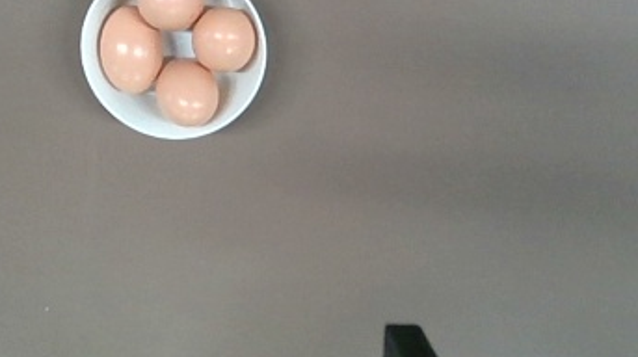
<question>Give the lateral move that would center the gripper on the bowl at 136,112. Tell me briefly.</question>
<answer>4.7 cm to the left, roughly.</answer>
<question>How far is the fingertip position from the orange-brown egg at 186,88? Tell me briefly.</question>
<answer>30.9 cm in a straight line.</answer>
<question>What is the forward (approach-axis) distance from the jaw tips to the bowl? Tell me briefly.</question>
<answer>The bowl: 32.7 cm.</answer>
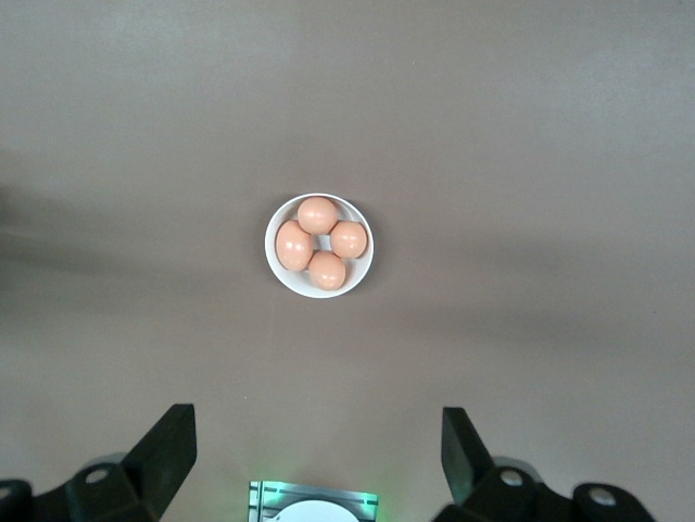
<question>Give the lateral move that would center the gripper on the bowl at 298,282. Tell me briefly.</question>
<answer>4.7 cm to the left, roughly.</answer>
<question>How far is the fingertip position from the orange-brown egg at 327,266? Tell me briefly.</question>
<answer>31.0 cm in a straight line.</answer>
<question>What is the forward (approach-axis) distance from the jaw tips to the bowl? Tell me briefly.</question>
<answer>The bowl: 32.8 cm.</answer>
